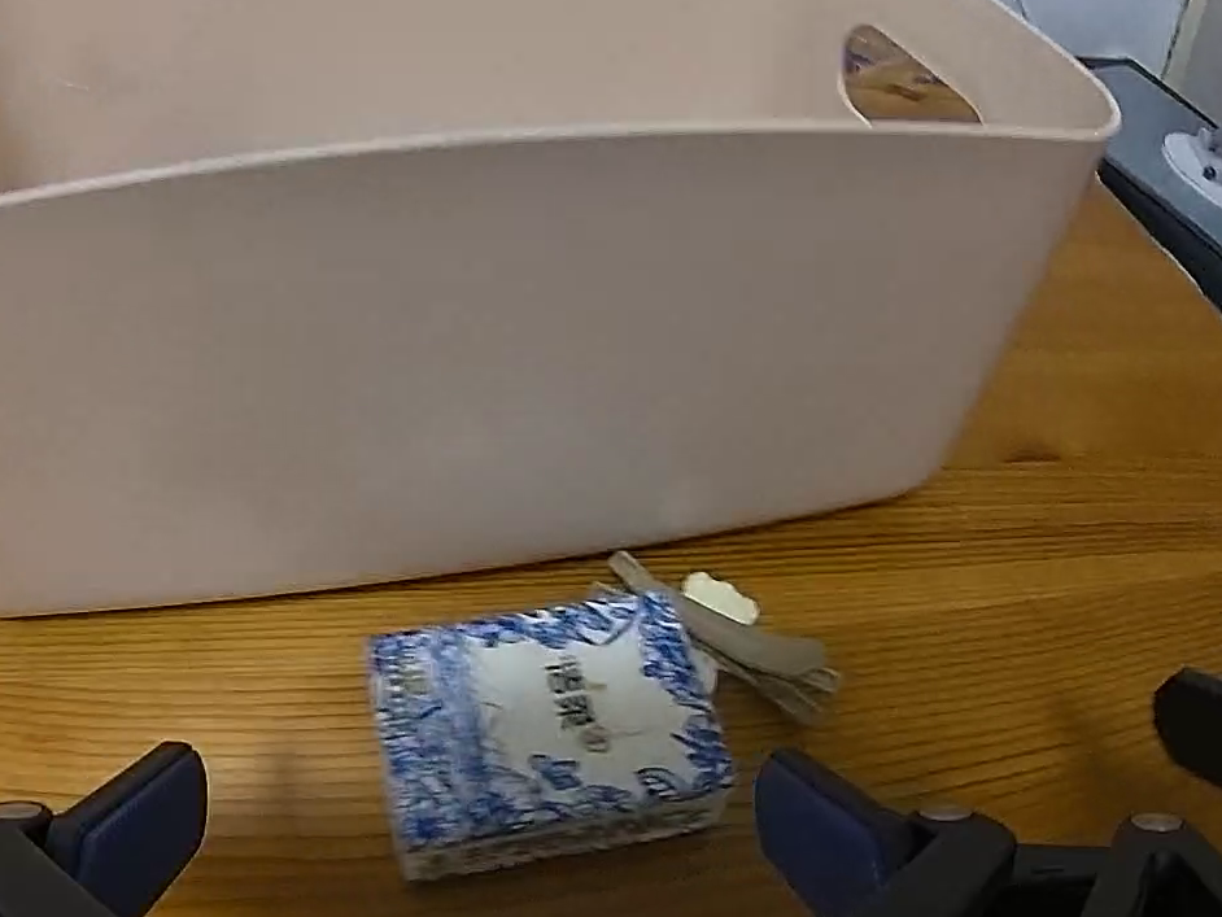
> With only a small cloth at hand, which would be easier to cover completely, the large beige plastic basket at (406, 304) or the blue-and-white patterned tissue pack?
The blue-and-white patterned tissue pack
> Suppose the right arm holds the large beige plastic basket at (406, 304) and the left arm holds the blue-and-white patterned tissue pack, each across its width. Which arm has its fingers closer together, right arm or left arm?
Left arm
